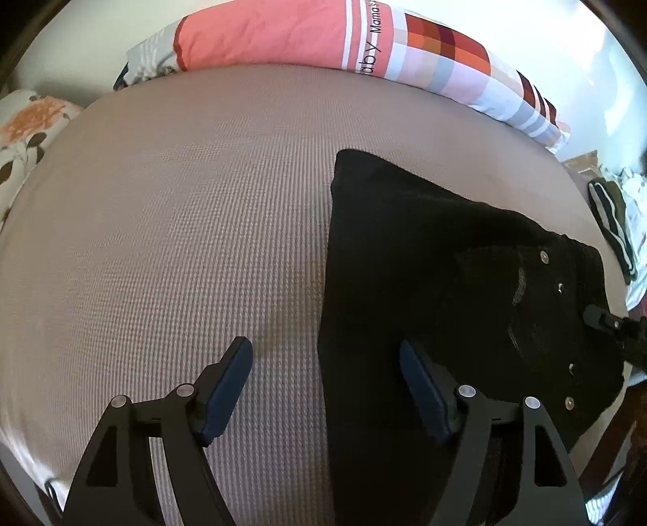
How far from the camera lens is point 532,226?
13.2cm

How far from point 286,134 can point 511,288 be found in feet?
0.74

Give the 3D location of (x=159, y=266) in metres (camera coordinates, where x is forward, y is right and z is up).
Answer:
(0.134, -0.105, 0.004)

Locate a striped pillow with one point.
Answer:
(323, 36)

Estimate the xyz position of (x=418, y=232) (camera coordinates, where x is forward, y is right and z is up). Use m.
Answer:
(0.129, 0.052, 0.023)

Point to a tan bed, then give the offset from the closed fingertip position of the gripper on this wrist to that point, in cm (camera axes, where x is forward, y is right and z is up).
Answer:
[170, 226], offset (1.8, -10.8, 6.8)

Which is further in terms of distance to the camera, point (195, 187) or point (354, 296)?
point (195, 187)

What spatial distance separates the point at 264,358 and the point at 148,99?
0.41 meters

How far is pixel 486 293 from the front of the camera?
121 millimetres

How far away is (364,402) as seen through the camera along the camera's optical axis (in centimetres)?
10.0

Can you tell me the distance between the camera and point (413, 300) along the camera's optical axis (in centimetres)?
11.9

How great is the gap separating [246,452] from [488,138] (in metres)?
0.49

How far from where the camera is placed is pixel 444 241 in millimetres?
129

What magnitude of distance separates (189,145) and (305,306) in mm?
189

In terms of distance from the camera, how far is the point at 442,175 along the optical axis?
0.709 ft

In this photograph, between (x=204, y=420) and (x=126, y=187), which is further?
(x=126, y=187)

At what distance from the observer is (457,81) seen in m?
0.30

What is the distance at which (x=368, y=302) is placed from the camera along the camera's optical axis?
0.12m

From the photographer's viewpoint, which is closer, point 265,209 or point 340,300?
point 340,300
